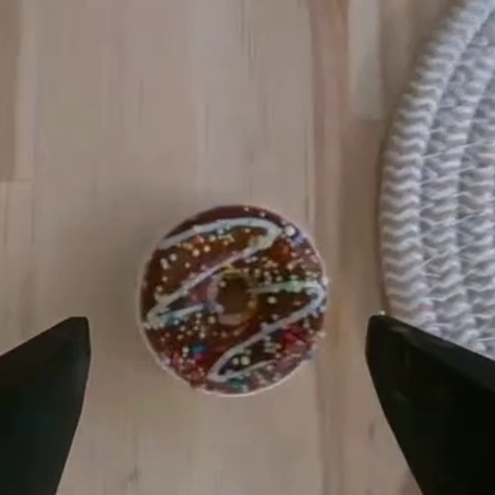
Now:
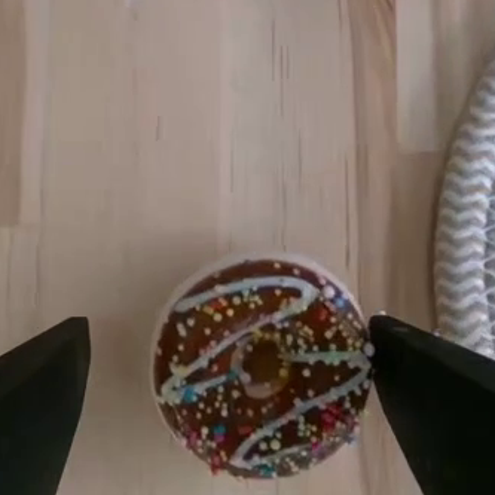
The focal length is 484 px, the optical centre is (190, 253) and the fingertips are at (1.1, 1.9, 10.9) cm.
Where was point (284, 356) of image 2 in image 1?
[252, 289]
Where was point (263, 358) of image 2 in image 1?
[234, 294]
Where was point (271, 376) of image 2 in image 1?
[241, 308]
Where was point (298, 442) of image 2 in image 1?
[264, 358]
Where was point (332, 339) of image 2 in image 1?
[293, 271]
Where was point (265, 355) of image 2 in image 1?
[235, 291]
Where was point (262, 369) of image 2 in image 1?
[233, 302]
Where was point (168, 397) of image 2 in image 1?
[153, 322]
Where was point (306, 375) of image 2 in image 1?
[272, 302]
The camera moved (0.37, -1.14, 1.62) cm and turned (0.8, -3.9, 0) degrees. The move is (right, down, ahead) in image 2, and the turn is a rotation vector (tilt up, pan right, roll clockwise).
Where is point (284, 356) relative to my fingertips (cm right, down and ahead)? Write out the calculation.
Same point in image 1: (252, 289)
Lens distortion: small
With the camera's turn undone = (252, 289) rotated by (-0.8, 3.9, 0) degrees = (286, 296)
Parallax in y = 296 - 356 = -60 px
Pixels from centre = 296 - 253 = 43 px
Depth = (focal length × move down - pixels from centre × move ahead) / parallax = (484 × (-1.14) - 43 × 1.62) / (-60) = (-551.76 - 69.66) / (-60) = -621.42 / (-60) = 10.4 cm
Right of the camera = (x - centre x) × depth / focal length = (284 - 190) × 10.4 / 484 = 2.0 cm
Down from the camera = (y - centre y) × depth / focal length = (356 - 253) × 10.4 / 484 = 2.2 cm
Offset = (right, down, depth) - fingertips = (2.0, 2.2, 10.4) - (1.1, 1.9, 10.9) = (0.9, 0.3, -0.5) cm
Would the fingertips close on that exact spot? yes
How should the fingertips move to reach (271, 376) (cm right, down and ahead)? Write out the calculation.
Same point in image 1: (241, 308)
Lens distortion: small
With the camera's turn undone = (241, 308) rotated by (-0.8, 3.9, 0) degrees = (275, 315)
Parallax in y = 315 - 376 = -61 px
Pixels from centre = 315 - 253 = 62 px
Depth = (focal length × move down - pixels from centre × move ahead) / parallax = (484 × (-1.14) - 62 × 1.62) / (-61) = (-551.76 - 100.44) / (-61) = -652.2 / (-61) = 10.7 cm
Right of the camera = (x - centre x) × depth / focal length = (271 - 190) × 10.7 / 484 = 1.8 cm
Down from the camera = (y - centre y) × depth / focal length = (376 - 253) × 10.7 / 484 = 2.7 cm
Offset = (right, down, depth) - fingertips = (1.8, 2.7, 10.7) - (1.1, 1.9, 10.9) = (0.7, 0.8, -0.2) cm
Would the fingertips close on that exact spot? yes
